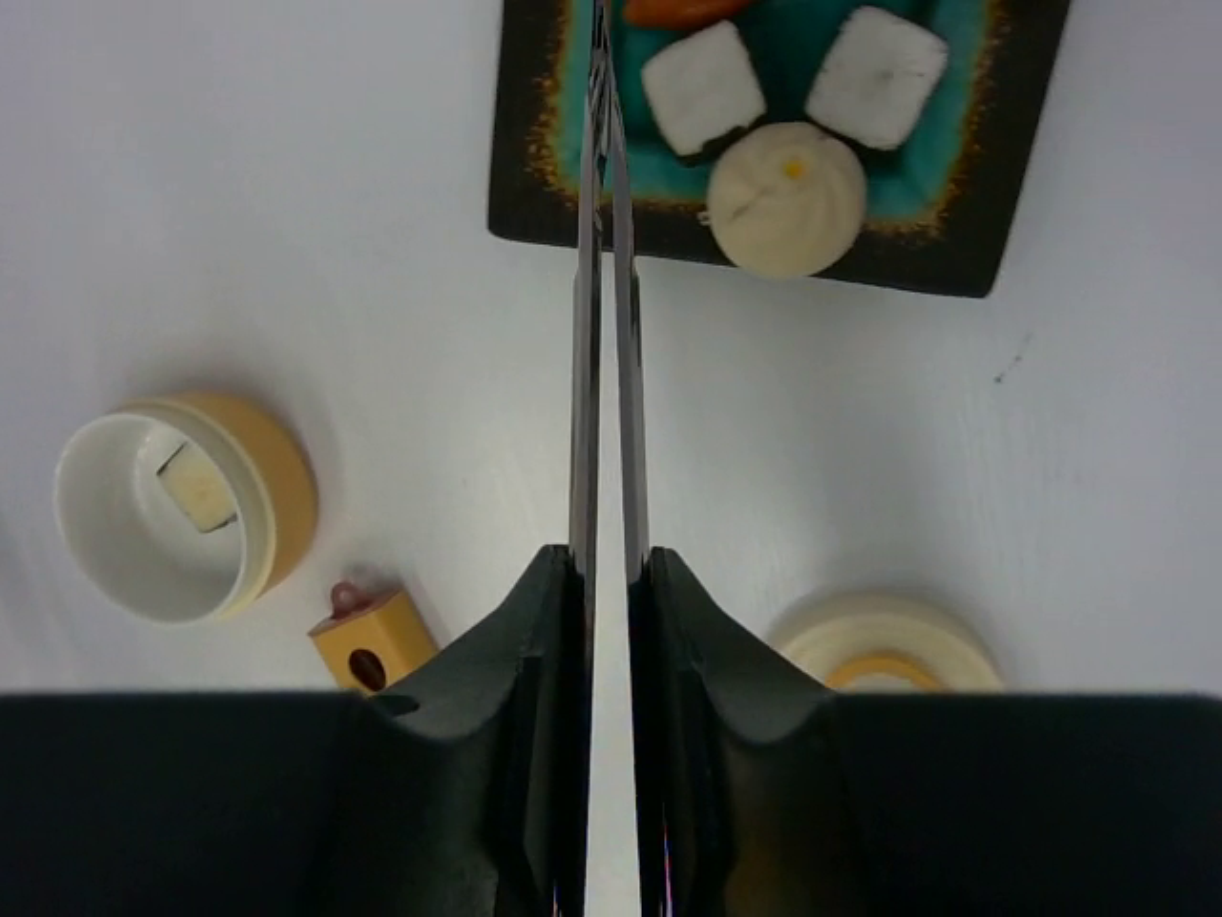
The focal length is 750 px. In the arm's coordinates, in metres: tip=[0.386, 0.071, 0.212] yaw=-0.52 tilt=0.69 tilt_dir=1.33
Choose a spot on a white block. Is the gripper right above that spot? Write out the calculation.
White block: pixel (884, 65)
Going straight down, the gripper lands at: (714, 418)
Gap right in the image: about 0.062 m
Gap up in the image: about 0.133 m
Image right, in the arm's axes = (cos(yaw), sin(yaw)) = (cos(-0.52), sin(-0.52)) = (0.868, -0.497)
Image up, in the arm's axes = (-sin(yaw), cos(yaw)) = (0.497, 0.868)
Move = gap right * image right + gap up * image up = 0.062 * (0.868, -0.497) + 0.133 * (0.497, 0.868) = (0.120, 0.085) m
Target = tip + move = (0.386, 0.071) + (0.120, 0.085) = (0.506, 0.156) m
Length of the move = sqrt(0.120^2 + 0.085^2) = 0.147 m
Lined up (within 0.02 m)? 0.147 >= 0.02, so no
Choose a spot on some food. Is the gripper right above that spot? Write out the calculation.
Food: pixel (787, 190)
Going straight down, the gripper lands at: (714, 418)
Gap right in the image: about 0.030 m
Gap up in the image: about 0.090 m
Image right, in the arm's axes = (cos(yaw), sin(yaw)) = (cos(-0.52), sin(-0.52)) = (0.868, -0.497)
Image up, in the arm's axes = (-sin(yaw), cos(yaw)) = (0.497, 0.868)
Move = gap right * image right + gap up * image up = 0.030 * (0.868, -0.497) + 0.090 * (0.497, 0.868) = (0.071, 0.063) m
Target = tip + move = (0.386, 0.071) + (0.071, 0.063) = (0.457, 0.134) m
Length of the move = sqrt(0.071^2 + 0.063^2) = 0.095 m
Lined up (within 0.02 m)? 0.095 >= 0.02, so no
